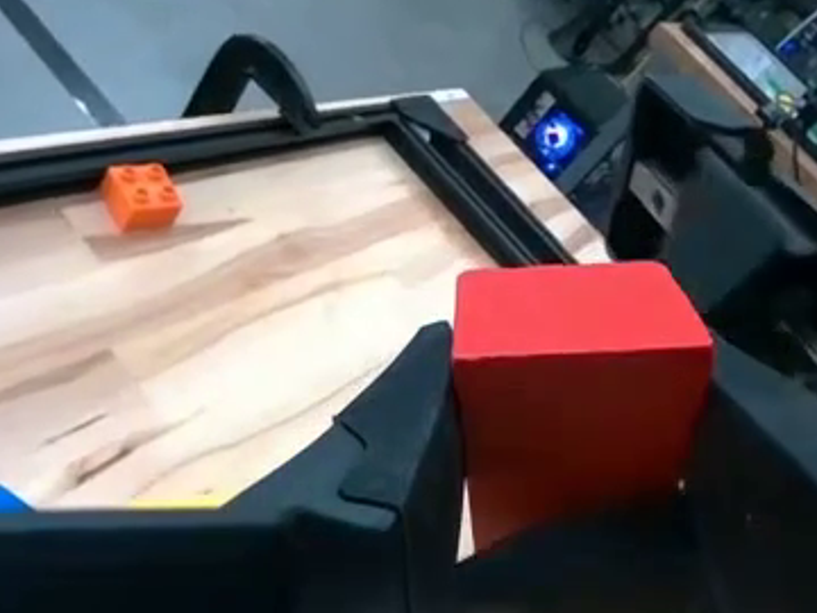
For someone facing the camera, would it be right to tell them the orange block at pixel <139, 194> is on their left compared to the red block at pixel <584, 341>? no
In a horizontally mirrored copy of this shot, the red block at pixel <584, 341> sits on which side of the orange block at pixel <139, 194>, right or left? left
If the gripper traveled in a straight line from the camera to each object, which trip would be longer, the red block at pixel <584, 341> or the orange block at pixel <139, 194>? the orange block
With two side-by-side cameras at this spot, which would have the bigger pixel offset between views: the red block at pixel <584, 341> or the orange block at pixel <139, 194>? the red block
